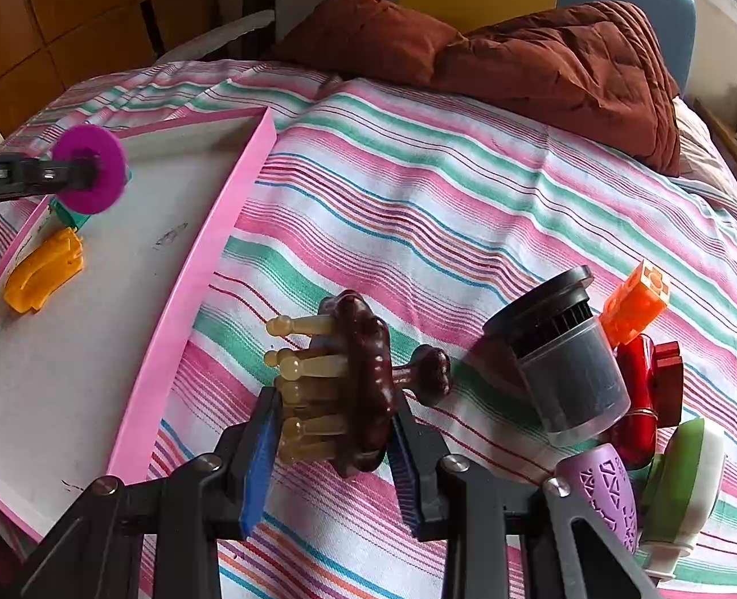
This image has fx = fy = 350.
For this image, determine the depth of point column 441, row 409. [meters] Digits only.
0.144
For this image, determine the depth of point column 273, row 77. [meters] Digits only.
0.335
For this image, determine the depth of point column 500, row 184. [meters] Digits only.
0.232
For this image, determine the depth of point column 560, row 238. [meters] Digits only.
0.207
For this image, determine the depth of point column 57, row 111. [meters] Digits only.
0.425
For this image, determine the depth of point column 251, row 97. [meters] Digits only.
0.303
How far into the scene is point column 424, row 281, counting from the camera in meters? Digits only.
0.182
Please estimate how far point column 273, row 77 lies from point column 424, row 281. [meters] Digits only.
0.320
